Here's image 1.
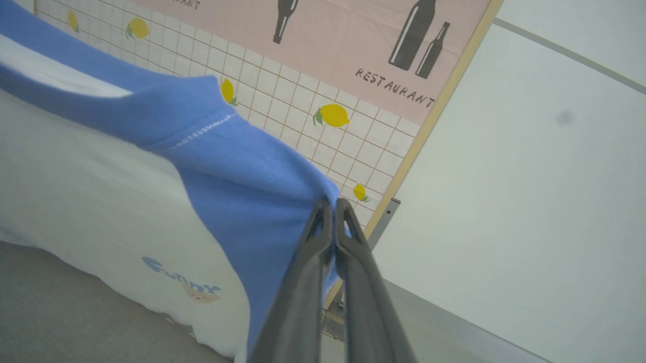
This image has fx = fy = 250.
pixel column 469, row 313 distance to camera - 81.0 centimetres
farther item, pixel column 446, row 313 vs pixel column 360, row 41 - pixel column 446, row 313
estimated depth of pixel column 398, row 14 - 47.1 centimetres
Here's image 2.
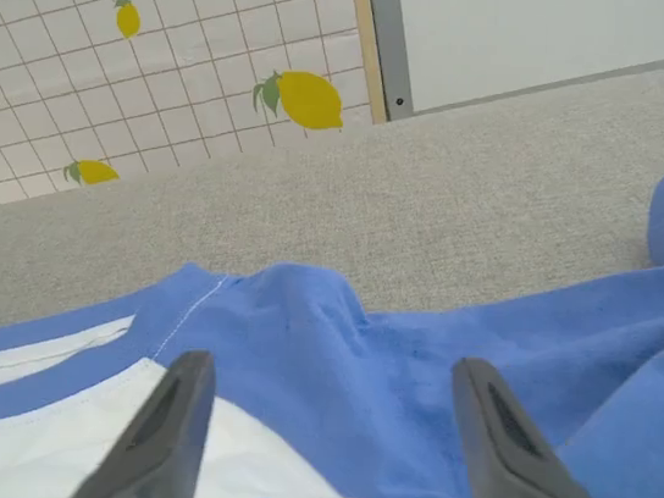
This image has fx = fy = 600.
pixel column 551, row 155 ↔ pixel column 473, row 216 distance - 6.5 centimetres
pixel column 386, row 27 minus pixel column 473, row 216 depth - 71.5 centimetres
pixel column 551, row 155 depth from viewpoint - 29.2 centimetres
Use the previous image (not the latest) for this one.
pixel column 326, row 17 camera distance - 50.0 centimetres
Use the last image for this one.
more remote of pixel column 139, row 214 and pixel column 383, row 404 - pixel column 139, row 214
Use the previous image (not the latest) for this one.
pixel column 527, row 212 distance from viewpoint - 67.3 centimetres
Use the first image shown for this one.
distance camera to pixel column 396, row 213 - 76.6 centimetres
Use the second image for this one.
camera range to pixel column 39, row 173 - 91.1 centimetres
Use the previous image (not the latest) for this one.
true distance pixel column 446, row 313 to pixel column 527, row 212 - 41.9 centimetres
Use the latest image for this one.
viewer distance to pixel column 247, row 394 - 18.1 centimetres
